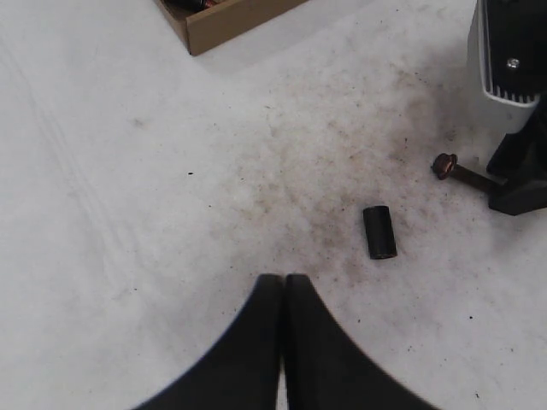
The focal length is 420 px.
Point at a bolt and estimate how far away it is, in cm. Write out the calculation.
Location: (445, 166)
Edge pixels: (433, 163), (492, 180)
Apparent size = √((492 - 433)² + (180 - 163)²) = 61 px
Real size ≈ 4.4 cm
Depth = focal length · real size / apparent size = 420 · 4.4 / 61 = 30.3 cm
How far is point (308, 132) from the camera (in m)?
0.31
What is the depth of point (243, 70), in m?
0.33
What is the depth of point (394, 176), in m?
0.31
